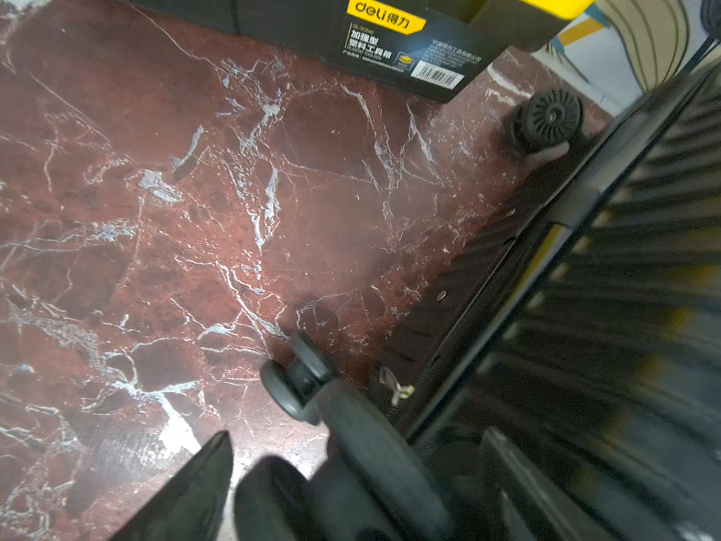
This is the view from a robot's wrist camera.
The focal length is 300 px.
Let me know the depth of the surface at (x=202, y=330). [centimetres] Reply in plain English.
Along the camera's viewing axis, the surface at (x=202, y=330) is 24.2 cm out.
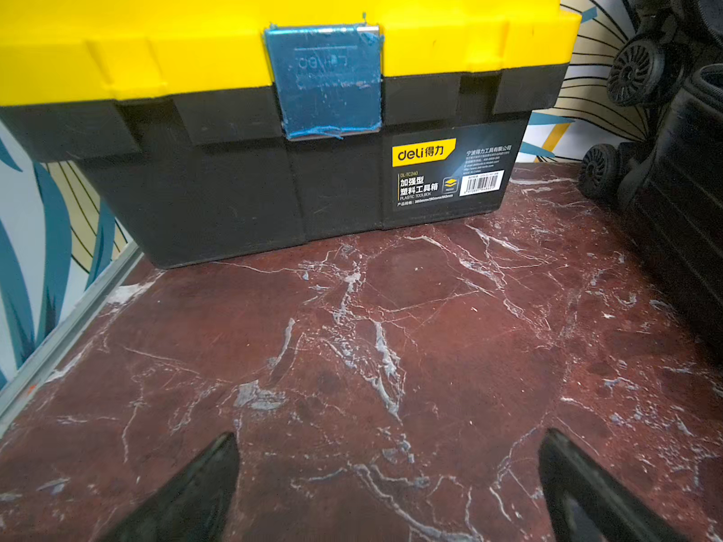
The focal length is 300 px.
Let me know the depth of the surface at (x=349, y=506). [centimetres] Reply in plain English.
Along the camera's viewing axis, the surface at (x=349, y=506) is 15.4 cm out.
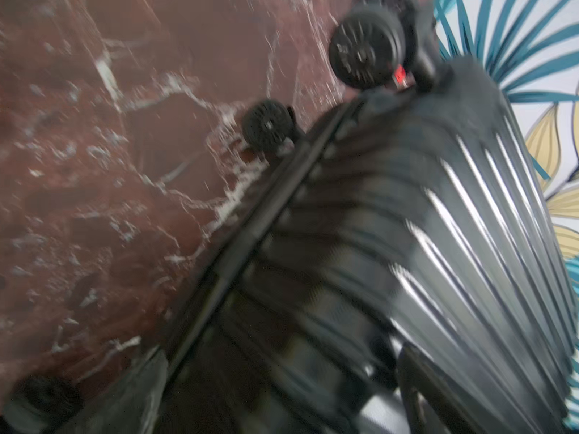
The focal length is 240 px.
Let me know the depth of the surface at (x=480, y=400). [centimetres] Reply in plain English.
Along the camera's viewing axis, the surface at (x=480, y=400) is 13.2 cm out.
